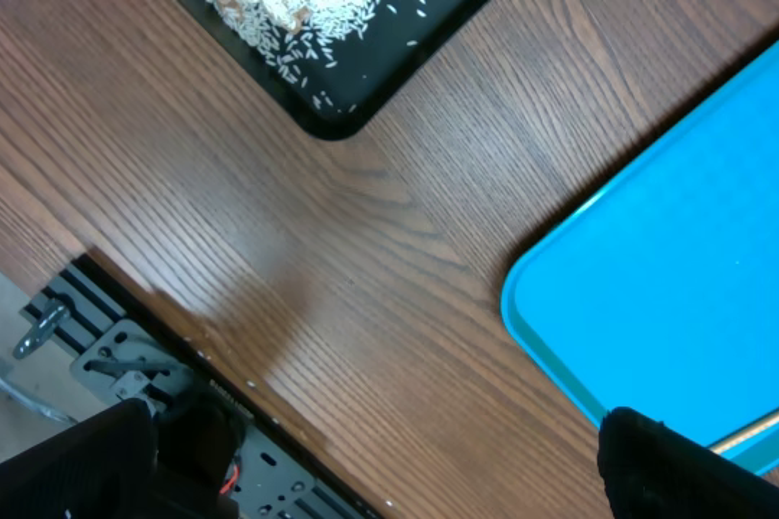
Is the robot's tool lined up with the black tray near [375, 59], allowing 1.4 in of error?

no

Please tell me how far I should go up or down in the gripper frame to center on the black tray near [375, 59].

Up 6 cm.

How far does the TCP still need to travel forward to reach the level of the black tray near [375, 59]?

25 cm.

